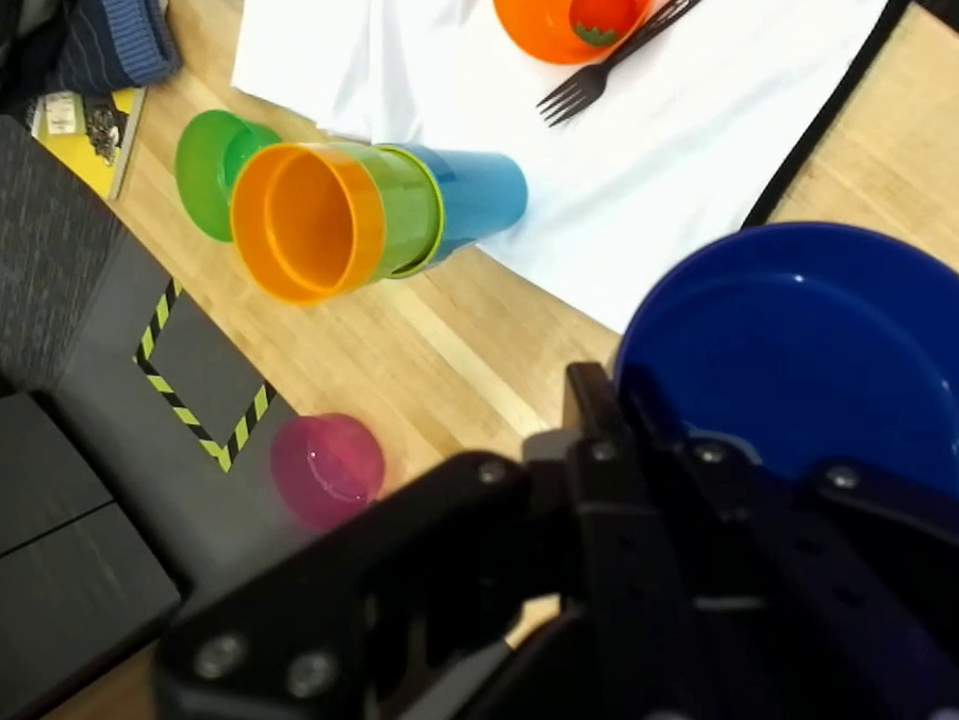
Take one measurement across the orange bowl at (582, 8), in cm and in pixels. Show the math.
Real span ≈ 10.5 cm
Endpoints: (495, 8), (646, 8)
Span in the image = 646 - 495 = 151 px
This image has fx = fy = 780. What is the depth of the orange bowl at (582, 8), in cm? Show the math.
Depth = focal length * real span / span in the image = 780 * 10.5 / 151 = 54.2 cm
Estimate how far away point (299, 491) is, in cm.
77.8
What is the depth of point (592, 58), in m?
0.540
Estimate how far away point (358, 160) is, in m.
0.427
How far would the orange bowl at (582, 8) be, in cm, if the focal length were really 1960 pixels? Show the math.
Depth = focal length * real span / span in the image = 1960 * 10.5 / 151 = 136.3 cm
